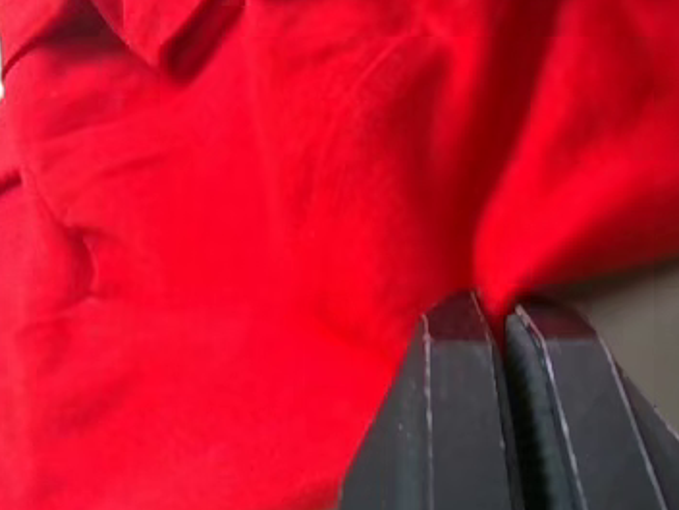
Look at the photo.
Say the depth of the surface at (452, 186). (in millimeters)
The camera sees the surface at (452, 186) at a depth of 108 mm.
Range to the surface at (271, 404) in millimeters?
In camera coordinates, the surface at (271, 404) has a depth of 130 mm.
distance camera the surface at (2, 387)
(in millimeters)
Looking through the camera, the surface at (2, 387) is about 184 mm away.
